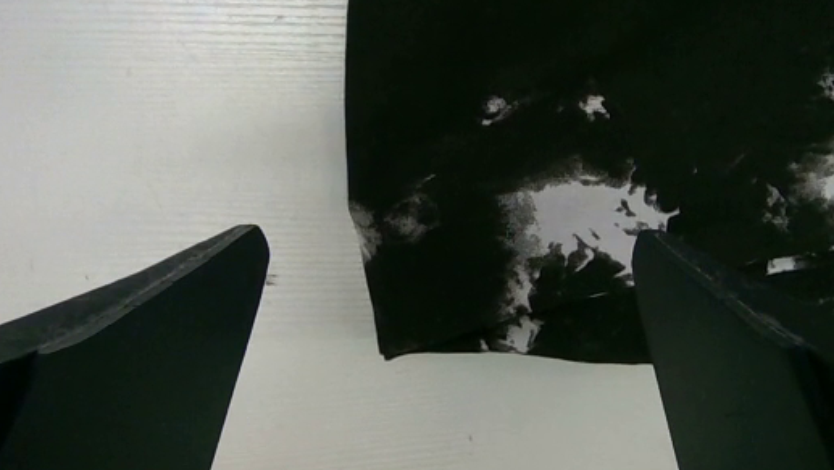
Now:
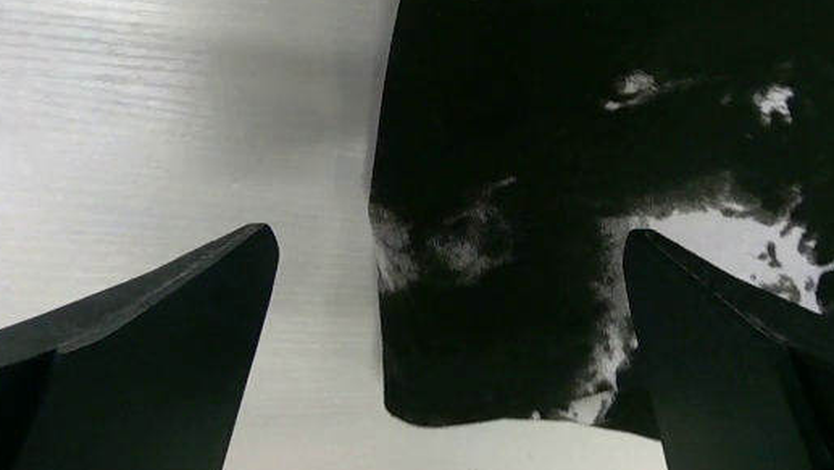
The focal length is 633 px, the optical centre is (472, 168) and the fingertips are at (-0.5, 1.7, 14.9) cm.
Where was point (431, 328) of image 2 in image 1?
[394, 275]
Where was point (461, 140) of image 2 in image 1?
[395, 153]
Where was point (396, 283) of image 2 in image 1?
[370, 252]
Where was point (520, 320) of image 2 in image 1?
[452, 265]
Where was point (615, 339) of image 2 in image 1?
[522, 275]
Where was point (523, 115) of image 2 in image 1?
[430, 133]
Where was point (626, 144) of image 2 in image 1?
[504, 145]
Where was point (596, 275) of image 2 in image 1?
[500, 232]
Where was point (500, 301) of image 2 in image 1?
[437, 252]
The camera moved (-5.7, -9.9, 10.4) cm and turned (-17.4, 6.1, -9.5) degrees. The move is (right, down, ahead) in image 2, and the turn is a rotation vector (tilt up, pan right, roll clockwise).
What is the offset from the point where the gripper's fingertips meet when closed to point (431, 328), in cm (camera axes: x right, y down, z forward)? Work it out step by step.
Match in image 1: (394, 275)
Lens distortion: small
Without the rotation = (394, 275) rotated by (17.4, -6.1, 9.5) degrees = (324, 62)
Shift in y = 62 - 328 = -266 px
Pixels from centre = 62 - 168 = -106 px
Depth = (focal length * move down - pixels from centre * move ahead) / shift = (633 * (-9.9) - (-106) * 10.4) / (-266) = (-6266.7 - (-1102.4)) / (-266) = -5164.3 / (-266) = 19.4 cm
Right of the camera = (x - centre x) * depth / focal length = (431 - 472) * 19.4 / 633 = -1.3 cm
Down from the camera = (y - centre y) * depth / focal length = (328 - 168) * 19.4 / 633 = 4.9 cm
Offset = (right, down, depth) - fingertips = (-1.3, 4.9, 19.4) - (-0.5, 1.7, 14.9) = (-0.8, 3.2, 4.5) cm
If I closed now, would that point be between the fingertips? no
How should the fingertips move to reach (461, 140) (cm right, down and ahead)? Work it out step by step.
Match in image 1: (395, 153)
Lens distortion: small
Without the rotation = (395, 153) rotated by (17.4, -6.1, 9.5) degrees = (339, -68)
Shift in y = -68 - 140 = -208 px
Pixels from centre = -68 - 168 = -236 px
Depth = (focal length * move down - pixels from centre * move ahead) / shift = (633 * (-9.9) - (-236) * 10.4) / (-208) = (-6266.7 - (-2454.4)) / (-208) = -3812.3 / (-208) = 18.3 cm
Right of the camera = (x - centre x) * depth / focal length = (461 - 472) * 18.3 / 633 = -0.3 cm
Down from the camera = (y - centre y) * depth / focal length = (140 - 168) * 18.3 / 633 = -0.8 cm
Offset = (right, down, depth) - fingertips = (-0.3, -0.8, 18.3) - (-0.5, 1.7, 14.9) = (0.2, -2.5, 3.4) cm
If I closed now, would that point be between the fingertips? no
